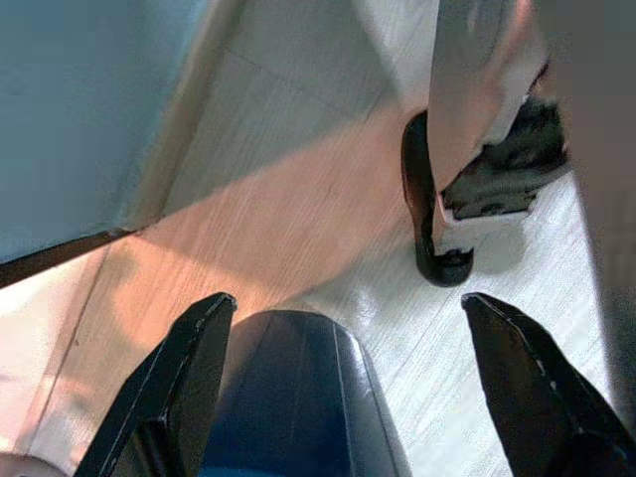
- What's the spatial distance between the floor at (299,219) and the point at (394,221)?
- 132 millimetres
- The floor at (299,219): how much farther than the point at (141,463)?
- 500 millimetres
- So is the point at (394,221) further from the camera than 1200 millimetres, would you say?
- nope
- camera to the point at (132,238) distance pls
- 580 millimetres
- Say the depth of the point at (157,389).
- 73 millimetres
- For this image, determine the depth of the point at (203,132).
- 544 millimetres
- how far between the point at (108,264) and the point at (523,88)
- 583 millimetres
- Tell which is farther away: the point at (108,264) or the point at (523,88).
- the point at (108,264)
